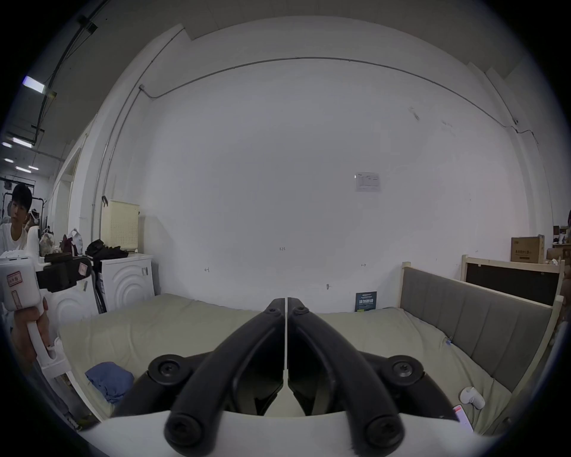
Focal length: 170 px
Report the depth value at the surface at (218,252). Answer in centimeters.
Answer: 129.6 cm
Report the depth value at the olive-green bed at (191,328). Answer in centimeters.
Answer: 76.6 cm
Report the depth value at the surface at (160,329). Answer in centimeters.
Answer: 66.4 cm
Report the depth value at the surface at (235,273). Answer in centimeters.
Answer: 126.7 cm
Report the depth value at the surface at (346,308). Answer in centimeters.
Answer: 114.5 cm
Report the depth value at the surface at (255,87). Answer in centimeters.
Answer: 137.9 cm
